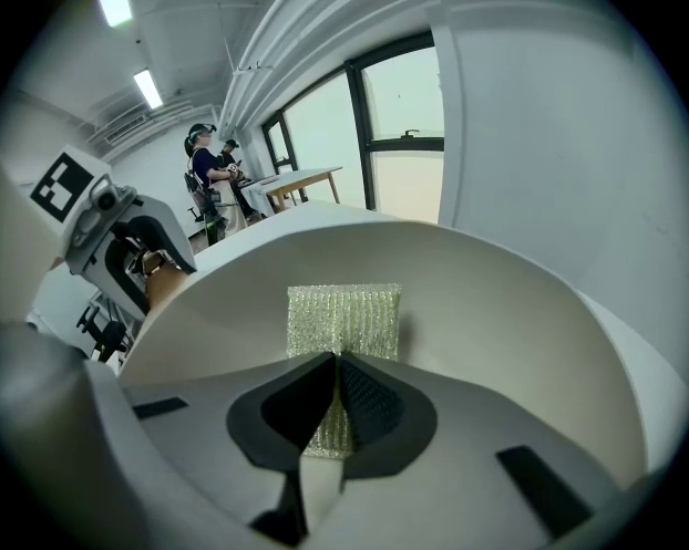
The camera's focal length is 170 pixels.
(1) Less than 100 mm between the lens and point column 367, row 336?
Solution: No.
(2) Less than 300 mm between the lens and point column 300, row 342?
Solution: Yes.
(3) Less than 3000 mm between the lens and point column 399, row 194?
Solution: Yes.
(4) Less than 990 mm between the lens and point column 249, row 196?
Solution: No.
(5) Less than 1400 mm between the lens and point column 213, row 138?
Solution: No.
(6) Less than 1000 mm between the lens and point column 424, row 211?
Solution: No.
